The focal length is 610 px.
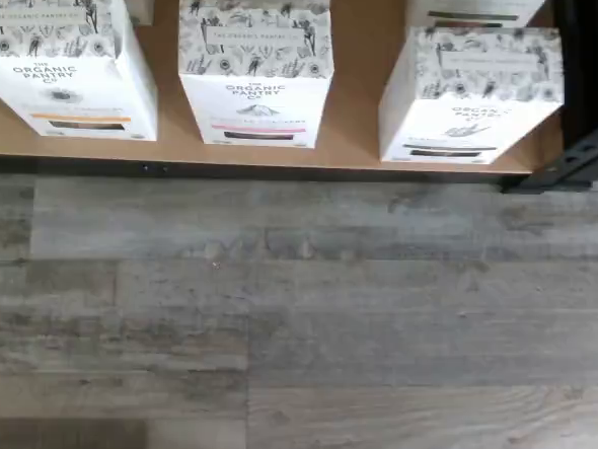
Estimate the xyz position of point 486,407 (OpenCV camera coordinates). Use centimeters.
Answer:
(21.0, 20.6, 68.5)

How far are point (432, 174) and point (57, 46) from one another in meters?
0.416

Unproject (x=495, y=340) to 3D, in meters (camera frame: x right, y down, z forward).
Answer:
(0.226, 0.133, 0.702)

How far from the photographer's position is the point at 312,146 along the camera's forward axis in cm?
66.1

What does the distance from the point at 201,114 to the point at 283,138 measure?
0.317 ft

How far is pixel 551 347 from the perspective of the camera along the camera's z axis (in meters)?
0.703

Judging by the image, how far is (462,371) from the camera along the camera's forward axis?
69.2 cm

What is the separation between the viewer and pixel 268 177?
2.370 ft

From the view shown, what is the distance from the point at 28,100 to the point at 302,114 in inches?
9.63

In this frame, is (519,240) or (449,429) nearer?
(449,429)

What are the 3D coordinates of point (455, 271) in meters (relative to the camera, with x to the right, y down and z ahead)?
(0.185, 0.055, 0.716)

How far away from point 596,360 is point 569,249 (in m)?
0.131

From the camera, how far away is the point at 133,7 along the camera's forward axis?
2.157 ft

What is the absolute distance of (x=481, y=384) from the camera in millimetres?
690

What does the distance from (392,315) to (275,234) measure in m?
0.166

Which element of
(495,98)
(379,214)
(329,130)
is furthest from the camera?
(379,214)

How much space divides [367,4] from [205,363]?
444 mm

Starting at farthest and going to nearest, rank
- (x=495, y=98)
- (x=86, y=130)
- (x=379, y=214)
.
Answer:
1. (x=379, y=214)
2. (x=86, y=130)
3. (x=495, y=98)

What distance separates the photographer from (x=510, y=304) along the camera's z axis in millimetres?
711

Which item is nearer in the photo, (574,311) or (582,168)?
(582,168)

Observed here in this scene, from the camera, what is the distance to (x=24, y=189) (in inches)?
28.04

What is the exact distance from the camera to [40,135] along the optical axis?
2.131ft
